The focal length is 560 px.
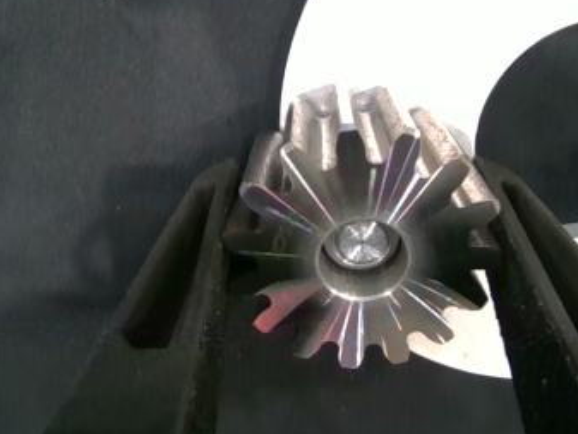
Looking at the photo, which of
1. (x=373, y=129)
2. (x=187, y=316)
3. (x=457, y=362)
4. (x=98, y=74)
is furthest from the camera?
(x=457, y=362)

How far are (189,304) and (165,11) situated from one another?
71 mm

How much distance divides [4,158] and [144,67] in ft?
0.14

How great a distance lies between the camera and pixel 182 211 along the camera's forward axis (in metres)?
0.10

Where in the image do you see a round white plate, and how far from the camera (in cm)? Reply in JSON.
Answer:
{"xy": [433, 33], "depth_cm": 11.8}

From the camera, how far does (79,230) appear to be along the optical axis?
145mm

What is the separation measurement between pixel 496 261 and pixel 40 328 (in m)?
0.12

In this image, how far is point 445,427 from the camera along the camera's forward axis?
171 millimetres

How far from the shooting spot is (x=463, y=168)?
94mm

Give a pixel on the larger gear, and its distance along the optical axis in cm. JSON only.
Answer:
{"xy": [364, 220], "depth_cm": 9.7}

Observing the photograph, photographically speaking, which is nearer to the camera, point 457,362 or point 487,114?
point 487,114

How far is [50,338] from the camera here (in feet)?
0.53

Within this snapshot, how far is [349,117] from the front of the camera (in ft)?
0.37

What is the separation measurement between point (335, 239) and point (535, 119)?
62 millimetres

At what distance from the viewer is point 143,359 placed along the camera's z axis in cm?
7.5

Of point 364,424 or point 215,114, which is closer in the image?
point 215,114

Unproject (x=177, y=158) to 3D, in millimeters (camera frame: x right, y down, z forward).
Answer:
(-27, -14, 136)

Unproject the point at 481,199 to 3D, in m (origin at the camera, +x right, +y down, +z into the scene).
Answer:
(0.033, -0.003, 0.095)

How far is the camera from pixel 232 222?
10.0cm
